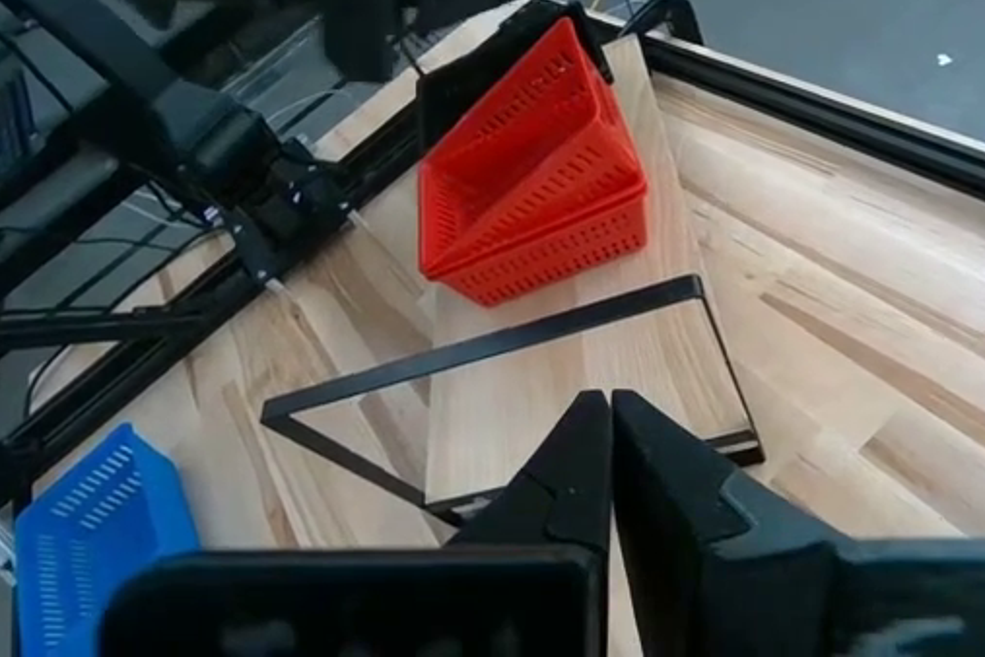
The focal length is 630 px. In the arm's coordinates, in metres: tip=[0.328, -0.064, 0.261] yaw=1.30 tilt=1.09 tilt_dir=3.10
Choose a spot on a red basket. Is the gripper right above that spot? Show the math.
Red basket: at (550, 121)
Spot straight below the gripper: below the picture
Error right in the picture ≈ -0.082 m
Error up in the picture ≈ 0.335 m
Picture right, in the arm's axes = (cos(yaw), sin(yaw)) = (cos(1.30), sin(1.30)) = (0.267, 0.964)
Picture up, in the arm's axes = (-sin(yaw), cos(yaw)) = (-0.964, 0.267)
Move = error right · picture right + error up · picture up = -0.082 · (0.267, 0.964) + 0.335 · (-0.964, 0.267) = (-0.345, 0.010) m
New position = tip + move = (0.328, -0.064) + (-0.345, 0.010) = (-0.017, -0.054) m
Distance to move = √((-0.345)² + 0.010²) = 0.345 m
Lined up (within 0.02 m)? 0.345 ≥ 0.02, so no
